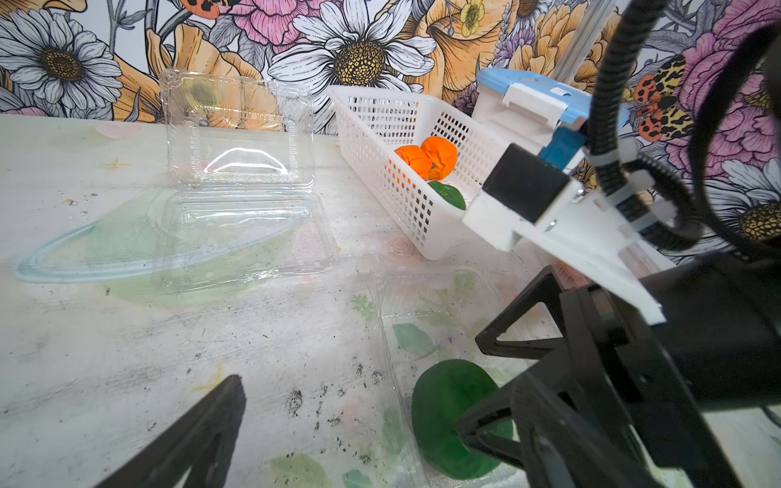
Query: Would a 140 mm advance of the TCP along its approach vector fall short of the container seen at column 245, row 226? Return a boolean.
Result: true
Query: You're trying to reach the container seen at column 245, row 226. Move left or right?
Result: left
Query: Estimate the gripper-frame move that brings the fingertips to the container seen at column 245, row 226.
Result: left: 158 mm; down: 46 mm; forward: 227 mm
